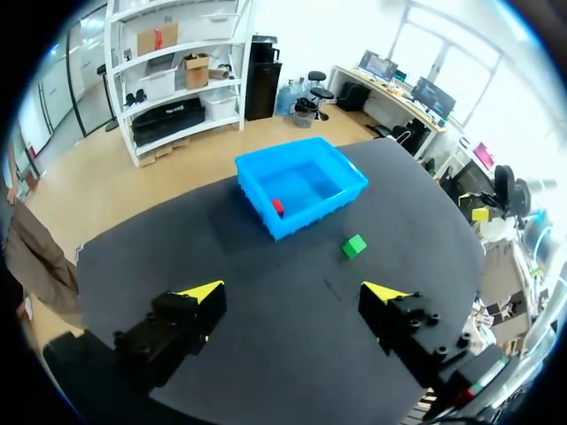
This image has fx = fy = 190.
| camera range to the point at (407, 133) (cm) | 146 |
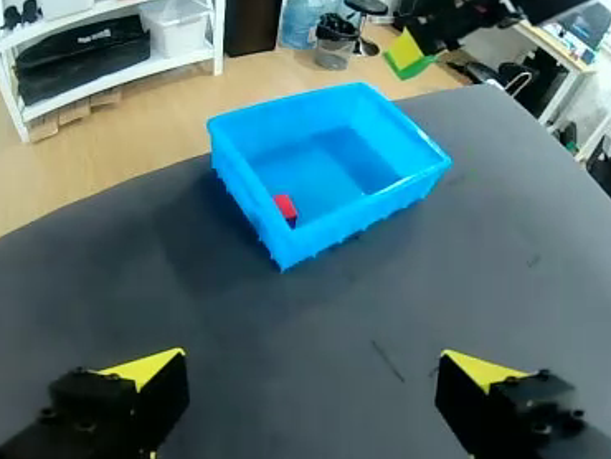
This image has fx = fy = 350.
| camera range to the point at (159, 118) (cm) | 149 |
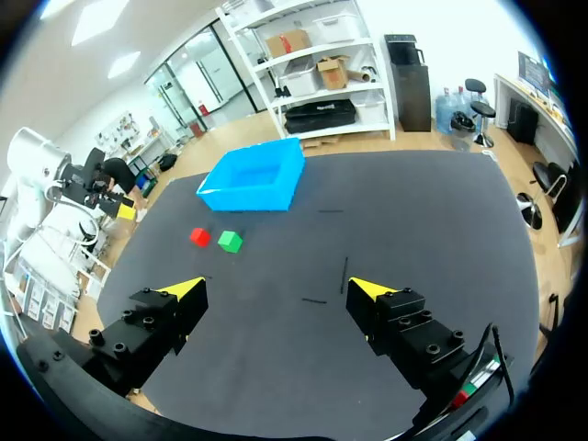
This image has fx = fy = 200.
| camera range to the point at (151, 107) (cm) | 333 |
